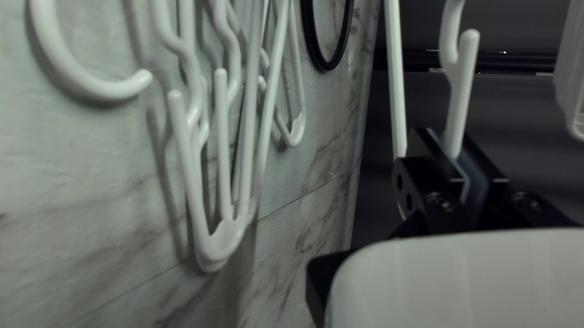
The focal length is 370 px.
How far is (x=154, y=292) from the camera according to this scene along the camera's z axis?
16.1 cm

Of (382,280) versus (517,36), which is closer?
(382,280)

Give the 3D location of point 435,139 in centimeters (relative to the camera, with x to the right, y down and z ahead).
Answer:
(5.3, -0.9, 13.9)

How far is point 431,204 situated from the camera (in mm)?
112

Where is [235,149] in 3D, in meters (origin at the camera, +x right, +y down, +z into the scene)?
(-0.032, -0.008, 0.214)

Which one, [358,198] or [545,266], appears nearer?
[545,266]

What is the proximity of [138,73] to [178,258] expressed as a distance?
0.090 meters

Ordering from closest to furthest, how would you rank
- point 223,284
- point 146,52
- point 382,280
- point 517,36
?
1. point 382,280
2. point 146,52
3. point 223,284
4. point 517,36

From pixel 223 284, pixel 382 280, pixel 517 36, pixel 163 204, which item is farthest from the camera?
pixel 517 36

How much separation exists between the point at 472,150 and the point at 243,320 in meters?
0.201

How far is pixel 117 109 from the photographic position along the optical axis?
0.127 metres

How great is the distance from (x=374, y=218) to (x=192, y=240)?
64.7cm

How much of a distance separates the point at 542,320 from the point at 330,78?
362 mm

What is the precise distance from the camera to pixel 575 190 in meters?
0.678

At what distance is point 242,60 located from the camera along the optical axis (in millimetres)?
207

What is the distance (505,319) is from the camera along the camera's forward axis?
0.205 feet

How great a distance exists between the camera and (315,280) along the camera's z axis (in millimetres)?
97

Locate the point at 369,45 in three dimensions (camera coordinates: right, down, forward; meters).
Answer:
(0.127, -0.194, 0.610)

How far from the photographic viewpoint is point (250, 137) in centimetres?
21.2

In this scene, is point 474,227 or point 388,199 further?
point 388,199

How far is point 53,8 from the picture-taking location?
0.324ft

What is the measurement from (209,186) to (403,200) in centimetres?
9.7

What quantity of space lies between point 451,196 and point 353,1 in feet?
1.193
